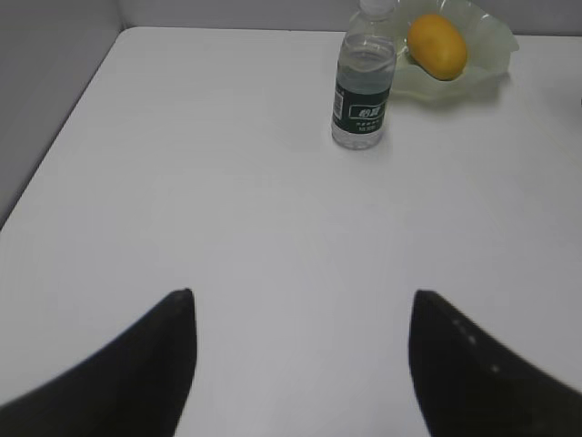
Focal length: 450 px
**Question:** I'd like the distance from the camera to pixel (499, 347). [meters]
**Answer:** Approx. 0.089 m

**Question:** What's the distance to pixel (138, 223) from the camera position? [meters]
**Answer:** Approx. 0.442 m

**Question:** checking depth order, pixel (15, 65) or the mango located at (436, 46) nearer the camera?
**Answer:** Pixel (15, 65)

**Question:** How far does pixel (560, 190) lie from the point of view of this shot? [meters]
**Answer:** Approx. 0.471 m

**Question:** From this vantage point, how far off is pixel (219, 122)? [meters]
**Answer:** Approx. 0.548 m

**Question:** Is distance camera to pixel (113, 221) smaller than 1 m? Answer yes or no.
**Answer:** Yes

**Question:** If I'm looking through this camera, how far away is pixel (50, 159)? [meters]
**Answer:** Approx. 0.503 m

